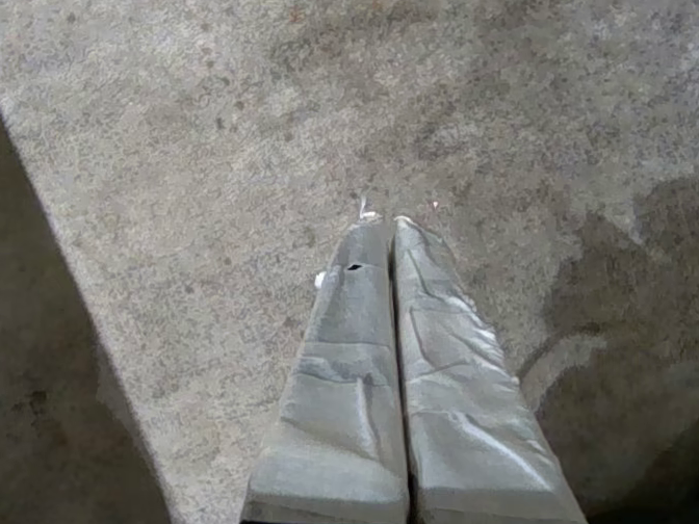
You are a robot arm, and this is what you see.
lens-to-pixel [187, 225] distance: 0.52 metres
3D dist pixel [468, 244] to pixel [416, 0]: 0.18 metres
distance from pixel [60, 427] to pixel [57, 486]: 0.05 metres
